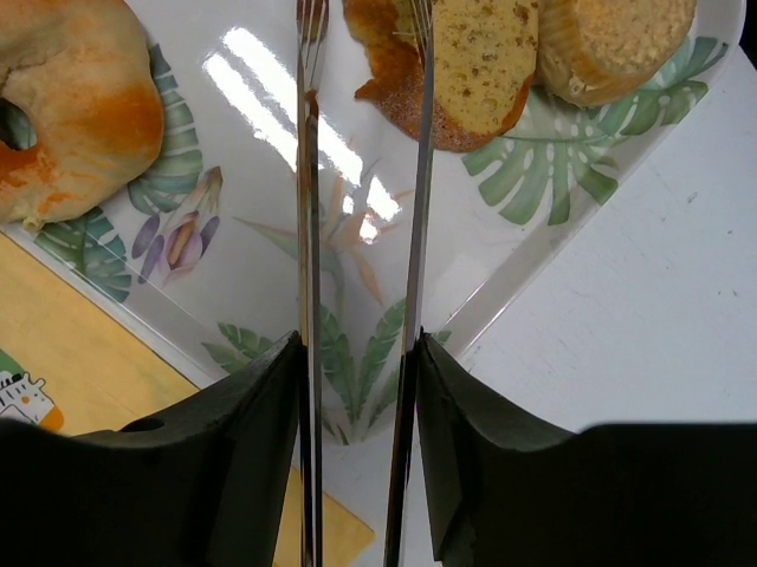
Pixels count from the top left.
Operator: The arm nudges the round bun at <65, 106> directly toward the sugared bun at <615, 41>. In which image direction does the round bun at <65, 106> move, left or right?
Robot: Right.
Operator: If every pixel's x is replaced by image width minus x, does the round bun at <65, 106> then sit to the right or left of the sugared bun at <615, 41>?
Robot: Right.
